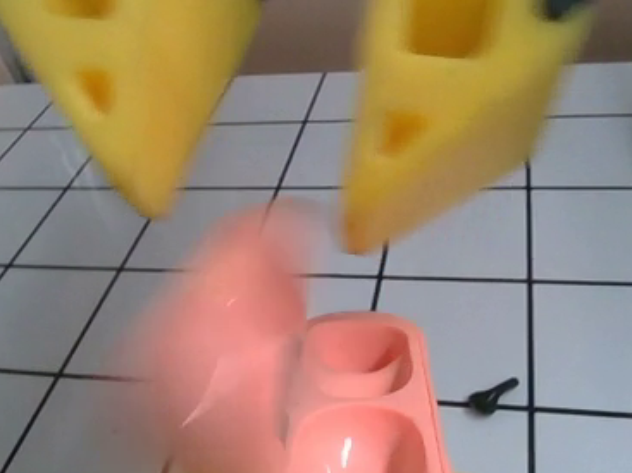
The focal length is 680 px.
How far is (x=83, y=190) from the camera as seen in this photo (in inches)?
24.26

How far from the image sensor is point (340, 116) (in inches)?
25.02

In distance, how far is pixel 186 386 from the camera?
6.0 cm

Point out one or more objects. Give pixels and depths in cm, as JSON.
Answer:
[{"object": "salmon-pink charging case", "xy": [352, 441], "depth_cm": 8.0}, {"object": "lid", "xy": [228, 343], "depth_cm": 7.4}]

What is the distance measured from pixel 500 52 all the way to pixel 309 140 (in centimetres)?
53.7

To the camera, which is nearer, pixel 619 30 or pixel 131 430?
pixel 131 430

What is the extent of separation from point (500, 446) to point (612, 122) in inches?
12.74

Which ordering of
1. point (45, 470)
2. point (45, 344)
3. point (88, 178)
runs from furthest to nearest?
point (88, 178) → point (45, 344) → point (45, 470)

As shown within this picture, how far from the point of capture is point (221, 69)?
122 millimetres

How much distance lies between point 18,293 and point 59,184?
138mm

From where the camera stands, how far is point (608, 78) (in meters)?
0.610

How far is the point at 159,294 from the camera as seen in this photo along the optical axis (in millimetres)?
493

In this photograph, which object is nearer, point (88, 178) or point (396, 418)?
point (396, 418)

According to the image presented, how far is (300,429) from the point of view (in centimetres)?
7.9

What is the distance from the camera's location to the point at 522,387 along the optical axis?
381mm

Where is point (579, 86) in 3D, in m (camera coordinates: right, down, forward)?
(0.238, -0.135, 0.608)

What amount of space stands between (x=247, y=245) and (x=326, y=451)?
3.0 centimetres

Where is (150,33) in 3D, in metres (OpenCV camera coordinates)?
(-0.022, -0.027, 0.091)
